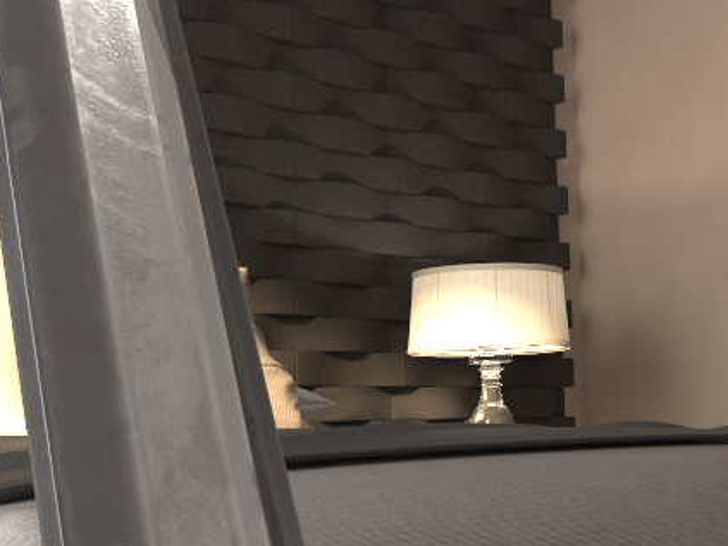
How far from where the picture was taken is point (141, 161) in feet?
1.11

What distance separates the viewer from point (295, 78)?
4.48m

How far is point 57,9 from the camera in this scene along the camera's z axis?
1.15 ft

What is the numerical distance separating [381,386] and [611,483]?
2.60 m

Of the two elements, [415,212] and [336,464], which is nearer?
[336,464]

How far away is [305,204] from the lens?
4.51 meters

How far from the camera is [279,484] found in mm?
478

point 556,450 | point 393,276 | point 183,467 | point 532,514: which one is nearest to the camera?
point 183,467

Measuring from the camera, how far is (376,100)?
4705 mm

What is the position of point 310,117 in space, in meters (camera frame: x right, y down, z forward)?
(-0.15, -0.45, 4.54)

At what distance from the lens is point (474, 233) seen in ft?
16.2

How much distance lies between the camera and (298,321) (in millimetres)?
4459

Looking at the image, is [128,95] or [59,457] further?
[128,95]

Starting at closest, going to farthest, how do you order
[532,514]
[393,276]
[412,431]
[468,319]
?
[532,514], [412,431], [468,319], [393,276]

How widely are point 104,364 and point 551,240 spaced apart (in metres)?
4.96

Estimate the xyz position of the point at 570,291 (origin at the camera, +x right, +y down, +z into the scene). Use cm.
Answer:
(72, 7, 535)

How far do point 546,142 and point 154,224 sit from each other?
496cm

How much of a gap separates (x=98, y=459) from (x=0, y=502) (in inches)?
57.7

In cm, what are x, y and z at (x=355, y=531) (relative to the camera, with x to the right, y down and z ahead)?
(-1, 28, 169)

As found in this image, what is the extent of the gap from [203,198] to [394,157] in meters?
4.34

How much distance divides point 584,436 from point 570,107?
333 cm

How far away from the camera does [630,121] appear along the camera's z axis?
5264 mm

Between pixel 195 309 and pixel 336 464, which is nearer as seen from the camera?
pixel 195 309
